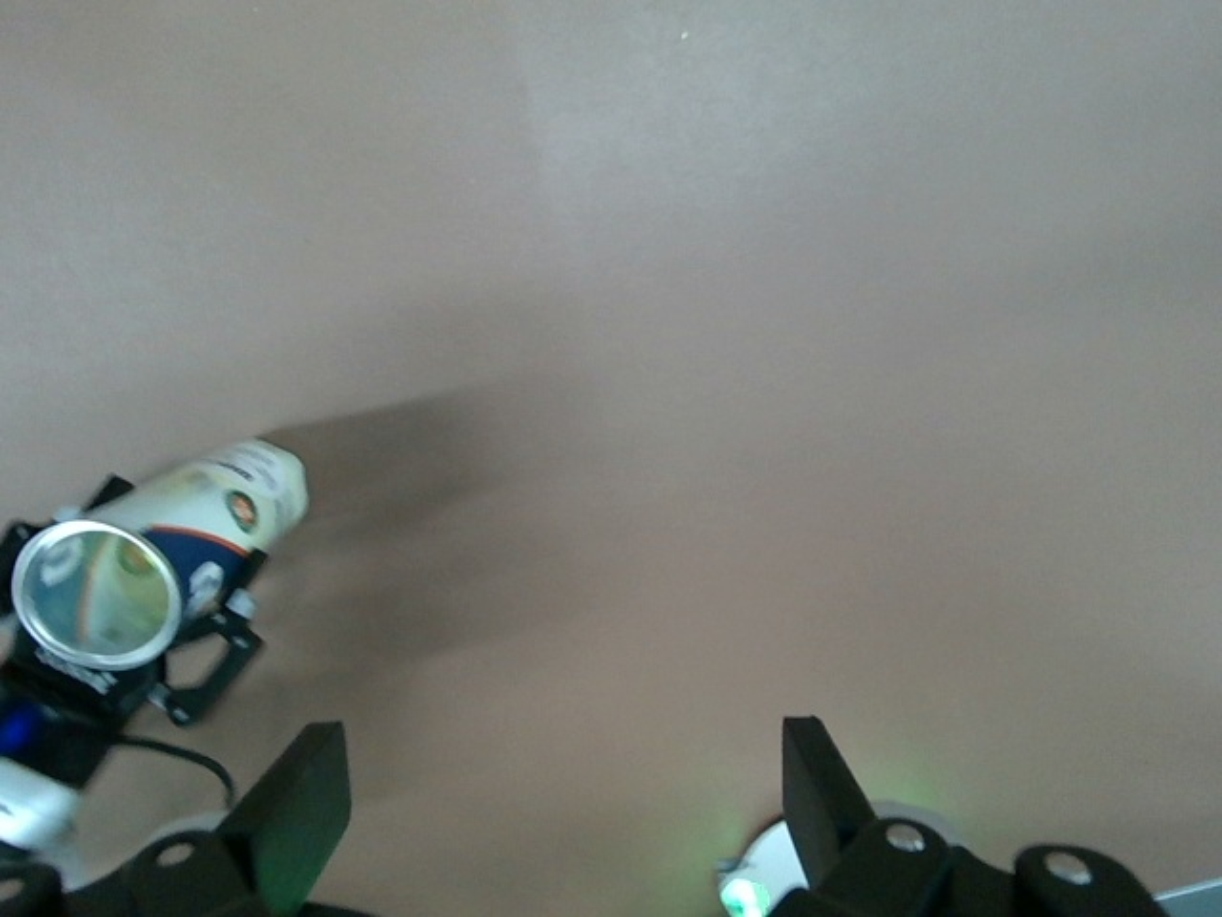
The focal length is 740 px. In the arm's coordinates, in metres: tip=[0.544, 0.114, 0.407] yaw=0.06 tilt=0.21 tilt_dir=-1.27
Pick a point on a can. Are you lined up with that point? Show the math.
Can: at (107, 583)
Spot straight below the gripper: (565, 368)
Gap right in the picture ≈ -0.228 m
Gap up in the picture ≈ -0.059 m
Picture right, in the arm's axes = (cos(yaw), sin(yaw)) = (cos(0.06), sin(0.06)) = (0.998, 0.060)
Picture up, in the arm's axes = (-sin(yaw), cos(yaw)) = (-0.060, 0.998)
Move = gap right · picture right + gap up · picture up = -0.228 · (0.998, 0.060) + (-0.059) · (-0.060, 0.998) = (-0.224, -0.073) m
Goal = tip + move = (0.544, 0.114) + (-0.224, -0.073) = (0.320, 0.041) m
Length of the move = √((-0.224)² + (-0.073)²) = 0.236 m
Lined up (within 0.02 m)? 0.236 ≥ 0.02, so no
